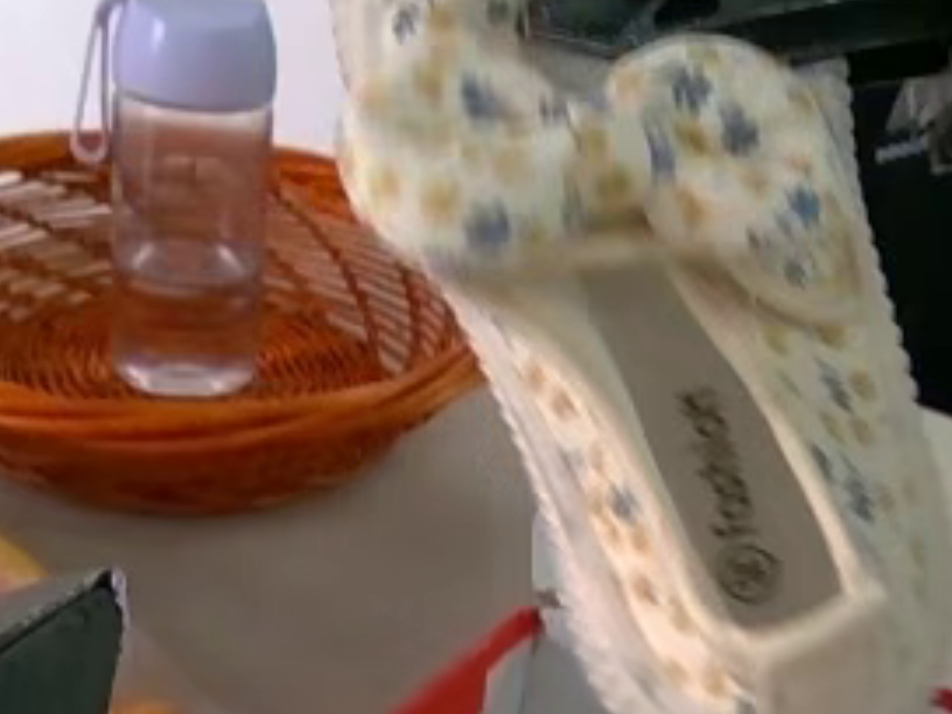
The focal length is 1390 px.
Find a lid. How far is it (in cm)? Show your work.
Pixel: (190, 50)
Opposite edges: (113, 42), (273, 54)
Size in pixels = sqrt((273 - 113)^2 + (54 - 42)^2) = 160 px
Physical size: about 5.3 cm
Depth = focal length * physical size / size in pixels = 1390 * 5.3 / 160 = 46.0 cm
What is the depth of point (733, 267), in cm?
16.7
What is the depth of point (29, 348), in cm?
55.3
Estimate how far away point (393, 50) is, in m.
0.180
